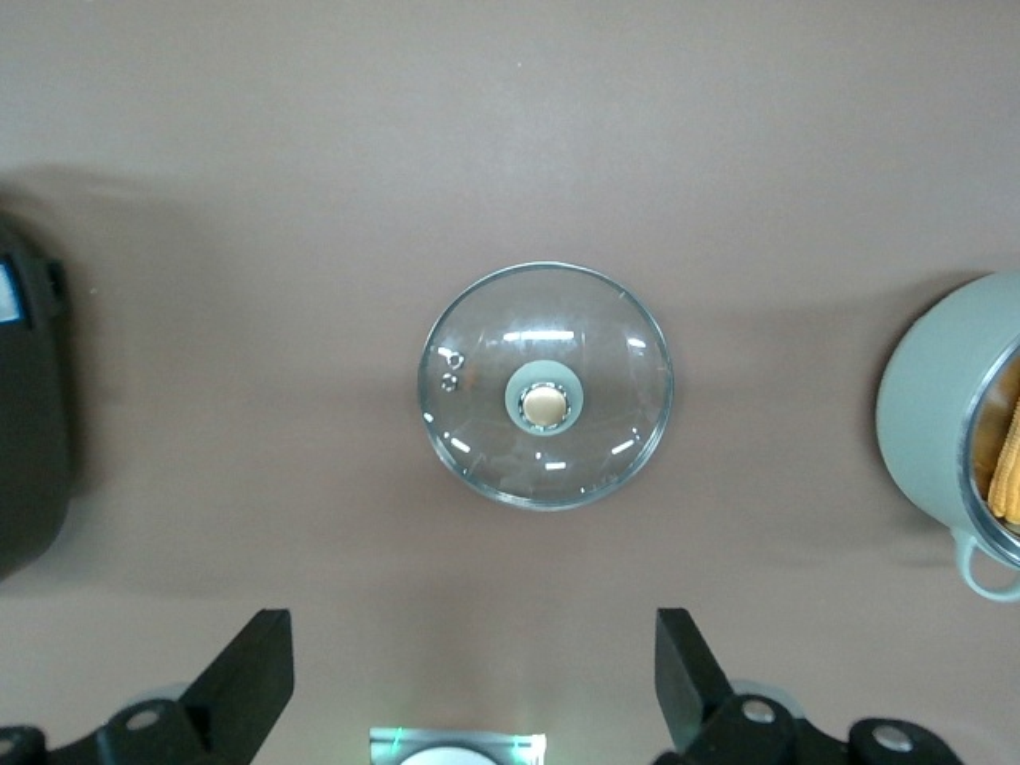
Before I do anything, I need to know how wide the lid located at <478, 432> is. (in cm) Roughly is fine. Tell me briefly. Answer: Best guess: 24 cm.
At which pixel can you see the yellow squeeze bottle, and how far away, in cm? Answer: I don't see a yellow squeeze bottle.
